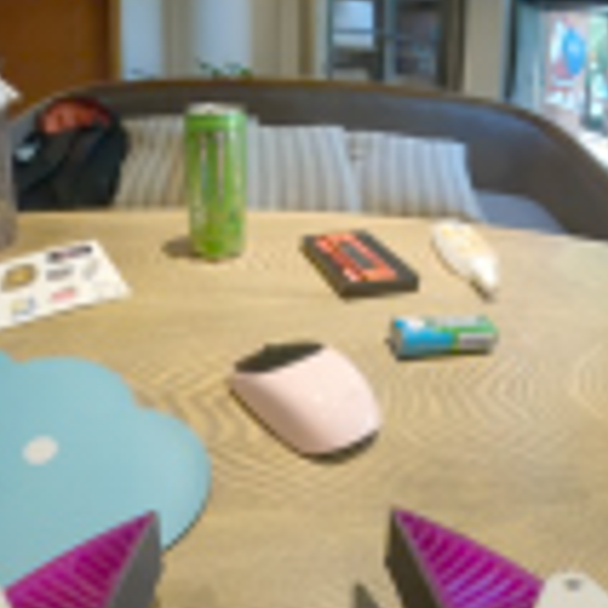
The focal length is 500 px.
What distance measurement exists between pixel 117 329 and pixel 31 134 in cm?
132.1

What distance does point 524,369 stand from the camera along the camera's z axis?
36.5 cm

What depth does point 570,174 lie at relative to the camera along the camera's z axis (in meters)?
1.266

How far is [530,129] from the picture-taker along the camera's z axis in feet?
4.682

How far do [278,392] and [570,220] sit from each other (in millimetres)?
1266

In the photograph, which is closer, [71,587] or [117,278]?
[71,587]

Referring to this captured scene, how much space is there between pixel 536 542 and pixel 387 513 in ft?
0.281

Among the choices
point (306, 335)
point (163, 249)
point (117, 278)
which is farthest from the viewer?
point (163, 249)

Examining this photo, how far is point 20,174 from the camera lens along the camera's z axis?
1.186 m

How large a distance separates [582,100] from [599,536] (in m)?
2.077

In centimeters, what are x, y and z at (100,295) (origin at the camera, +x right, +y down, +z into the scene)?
(-18.2, -0.9, 42.6)

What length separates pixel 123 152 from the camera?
1373 mm

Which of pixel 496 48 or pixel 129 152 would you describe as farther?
pixel 496 48

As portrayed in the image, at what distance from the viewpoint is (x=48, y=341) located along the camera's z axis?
1.187 feet

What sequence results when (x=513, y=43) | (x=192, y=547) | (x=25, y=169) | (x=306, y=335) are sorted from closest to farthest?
(x=192, y=547), (x=306, y=335), (x=25, y=169), (x=513, y=43)

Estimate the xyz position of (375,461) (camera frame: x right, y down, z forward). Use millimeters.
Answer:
(42, 90, 278)

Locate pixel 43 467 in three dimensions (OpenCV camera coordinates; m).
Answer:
(-0.148, 0.093, 0.248)

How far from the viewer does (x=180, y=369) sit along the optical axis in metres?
0.343

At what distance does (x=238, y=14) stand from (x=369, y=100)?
1.551 m

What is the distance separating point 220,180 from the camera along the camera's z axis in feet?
1.534

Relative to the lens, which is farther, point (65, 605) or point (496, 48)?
point (496, 48)

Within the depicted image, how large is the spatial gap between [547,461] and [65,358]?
34.1cm

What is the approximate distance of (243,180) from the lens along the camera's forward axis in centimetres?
48.6
